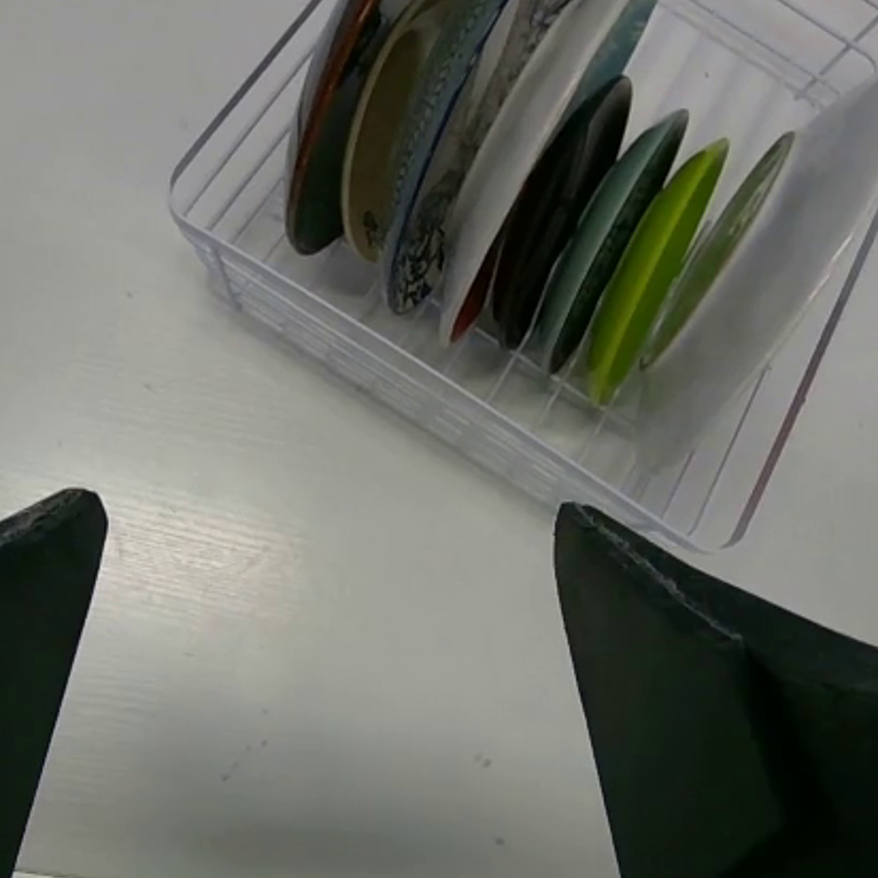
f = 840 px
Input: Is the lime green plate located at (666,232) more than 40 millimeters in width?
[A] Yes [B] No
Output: [B] No
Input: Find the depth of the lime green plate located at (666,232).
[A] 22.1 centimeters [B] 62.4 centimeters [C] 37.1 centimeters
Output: [C] 37.1 centimeters
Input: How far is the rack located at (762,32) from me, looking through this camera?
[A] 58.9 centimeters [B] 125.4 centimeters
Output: [A] 58.9 centimeters
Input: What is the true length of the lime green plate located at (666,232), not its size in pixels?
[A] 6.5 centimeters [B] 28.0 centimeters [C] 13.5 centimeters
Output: [C] 13.5 centimeters
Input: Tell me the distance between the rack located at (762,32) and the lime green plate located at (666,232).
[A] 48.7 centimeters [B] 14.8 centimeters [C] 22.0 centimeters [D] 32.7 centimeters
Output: [D] 32.7 centimeters
